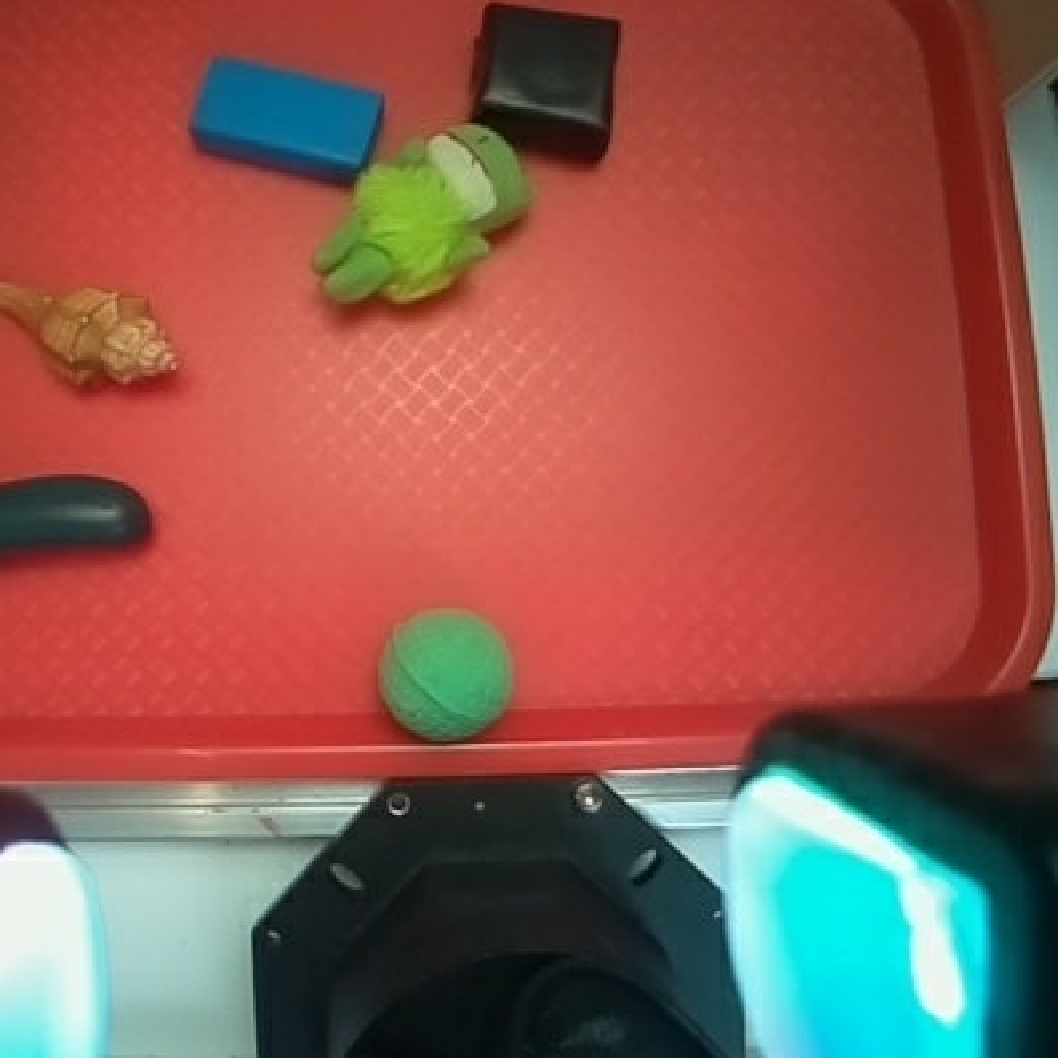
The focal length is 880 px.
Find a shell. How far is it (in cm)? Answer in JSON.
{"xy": [83, 329], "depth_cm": 27.3}
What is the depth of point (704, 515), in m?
0.30
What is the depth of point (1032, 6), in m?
0.28
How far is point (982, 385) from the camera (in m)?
0.30
